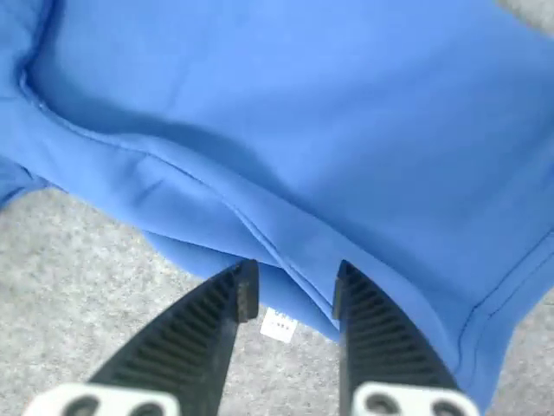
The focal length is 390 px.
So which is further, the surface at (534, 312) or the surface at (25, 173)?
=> The surface at (534, 312).
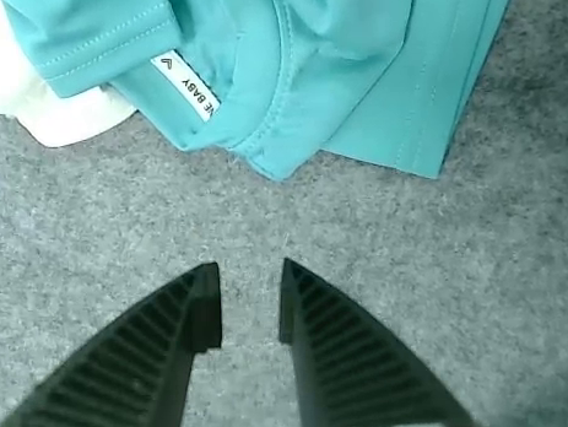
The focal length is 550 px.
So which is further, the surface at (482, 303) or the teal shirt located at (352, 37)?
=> The surface at (482, 303).
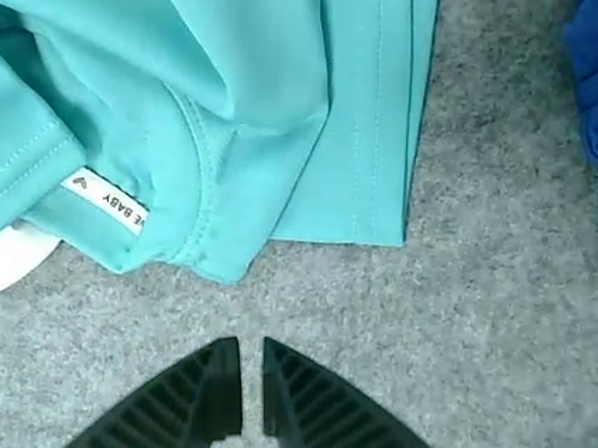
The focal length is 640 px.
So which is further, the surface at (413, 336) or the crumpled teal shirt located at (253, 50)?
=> The surface at (413, 336).
